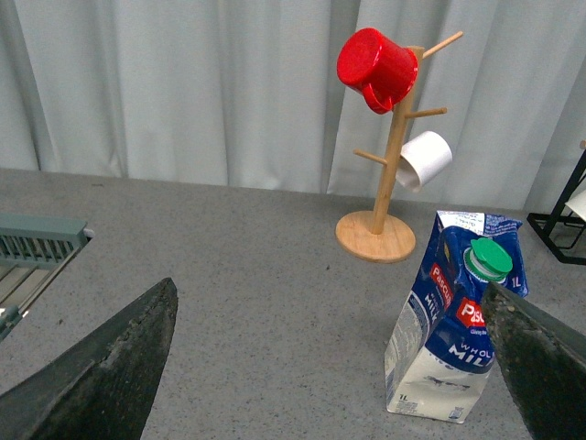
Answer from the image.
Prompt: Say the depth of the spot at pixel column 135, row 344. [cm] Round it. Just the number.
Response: 8

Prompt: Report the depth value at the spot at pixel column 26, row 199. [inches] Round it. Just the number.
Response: 25

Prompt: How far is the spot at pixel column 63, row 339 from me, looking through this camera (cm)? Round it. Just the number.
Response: 41

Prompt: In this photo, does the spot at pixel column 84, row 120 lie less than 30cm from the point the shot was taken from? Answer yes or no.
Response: no

